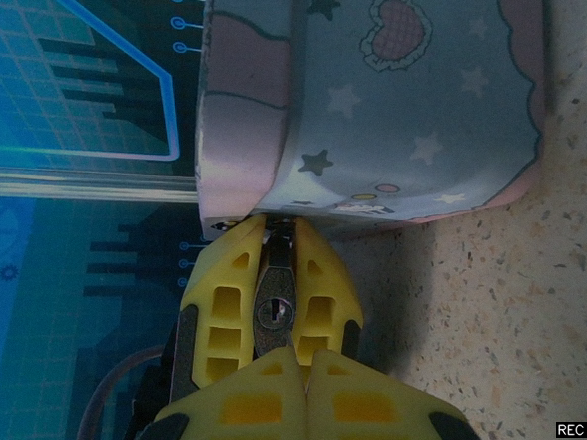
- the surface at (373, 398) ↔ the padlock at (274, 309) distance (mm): 52
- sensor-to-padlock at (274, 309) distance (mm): 118
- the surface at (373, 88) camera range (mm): 75
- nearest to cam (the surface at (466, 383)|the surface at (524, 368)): surface at (524, 368)
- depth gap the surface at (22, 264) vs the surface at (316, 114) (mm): 622
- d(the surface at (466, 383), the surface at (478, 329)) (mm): 18
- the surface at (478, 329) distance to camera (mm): 110
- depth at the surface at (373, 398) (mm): 71
